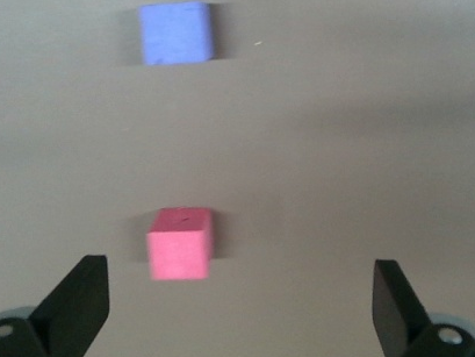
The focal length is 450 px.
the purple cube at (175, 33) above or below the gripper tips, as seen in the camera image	Above.
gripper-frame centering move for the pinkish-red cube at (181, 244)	Left by 8.7 centimeters, down by 11.0 centimeters.
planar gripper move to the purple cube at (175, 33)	Left by 8.2 centimeters, up by 11.7 centimeters.
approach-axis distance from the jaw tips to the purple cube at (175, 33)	28.8 centimeters.
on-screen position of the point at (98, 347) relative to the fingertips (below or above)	Below.
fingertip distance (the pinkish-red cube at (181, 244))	35.0 centimeters.
